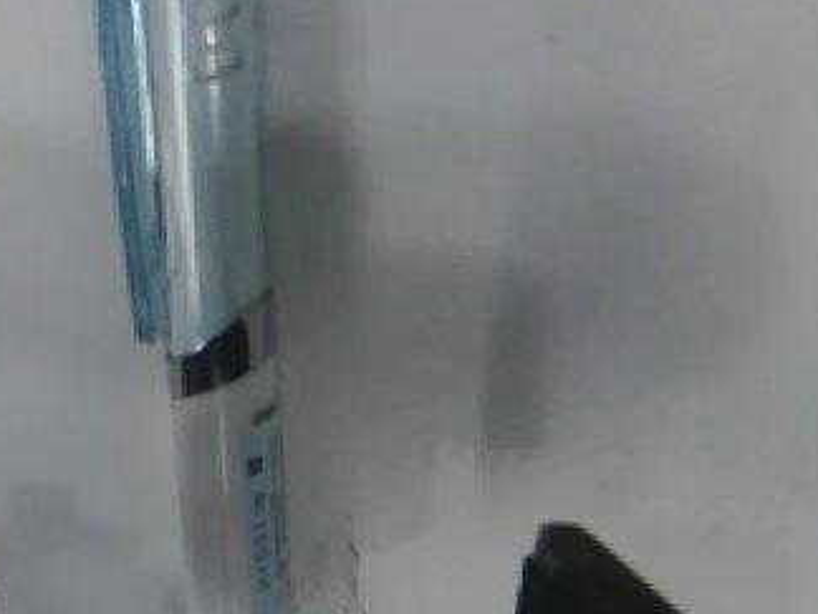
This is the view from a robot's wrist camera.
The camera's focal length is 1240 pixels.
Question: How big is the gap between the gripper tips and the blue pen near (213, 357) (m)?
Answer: 0.021

